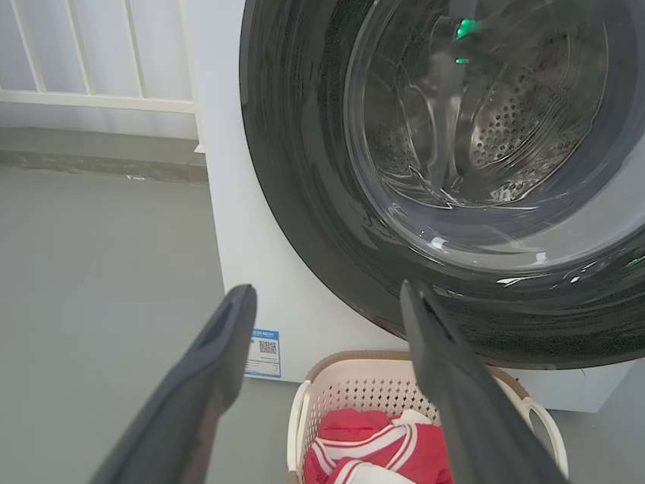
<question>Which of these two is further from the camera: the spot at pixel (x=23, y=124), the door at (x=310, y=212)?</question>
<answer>spot at pixel (x=23, y=124)</answer>
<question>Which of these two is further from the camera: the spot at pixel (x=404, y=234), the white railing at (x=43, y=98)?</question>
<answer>white railing at (x=43, y=98)</answer>
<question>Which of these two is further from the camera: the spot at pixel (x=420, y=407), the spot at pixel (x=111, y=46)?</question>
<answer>spot at pixel (x=111, y=46)</answer>
